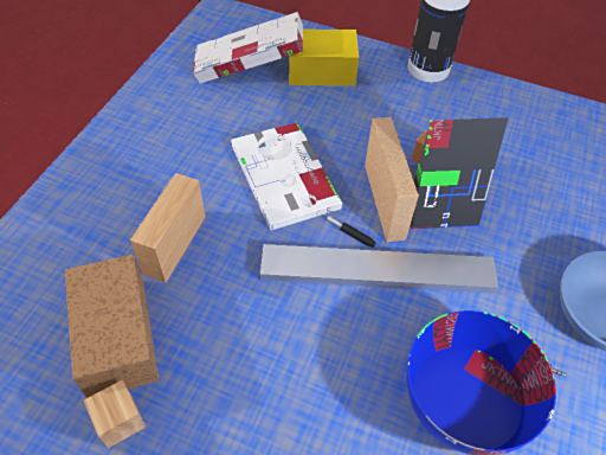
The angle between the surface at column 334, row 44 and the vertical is 90 deg.
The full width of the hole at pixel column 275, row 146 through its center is 39 mm.
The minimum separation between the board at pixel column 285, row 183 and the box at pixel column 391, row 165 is 36 mm.
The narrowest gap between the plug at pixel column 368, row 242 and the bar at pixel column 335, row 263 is 8 mm.
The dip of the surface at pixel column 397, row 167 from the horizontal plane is 0 deg.
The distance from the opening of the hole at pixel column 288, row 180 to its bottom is 3 mm.
